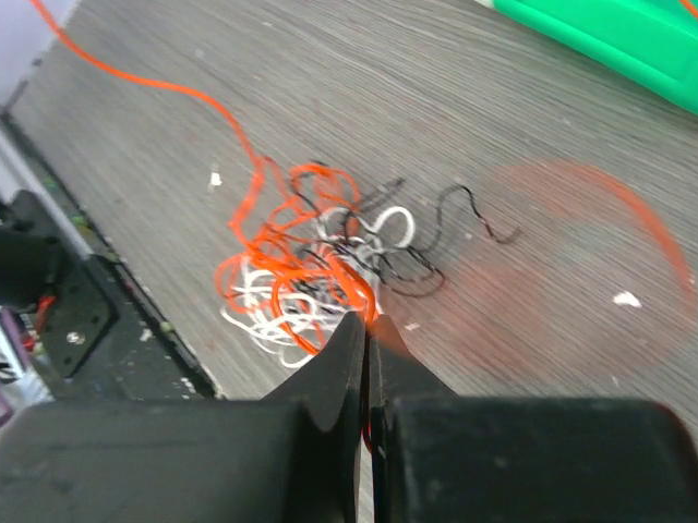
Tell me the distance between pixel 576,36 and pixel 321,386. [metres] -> 0.214 metres
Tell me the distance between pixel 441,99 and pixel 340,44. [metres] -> 0.094 metres
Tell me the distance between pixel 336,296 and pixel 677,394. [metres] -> 0.172 metres
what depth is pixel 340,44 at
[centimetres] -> Looks like 32.7 centimetres.
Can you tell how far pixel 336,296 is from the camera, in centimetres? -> It's roughly 27.1 centimetres from the lens.
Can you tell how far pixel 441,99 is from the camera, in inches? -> Estimated at 11.0 inches.
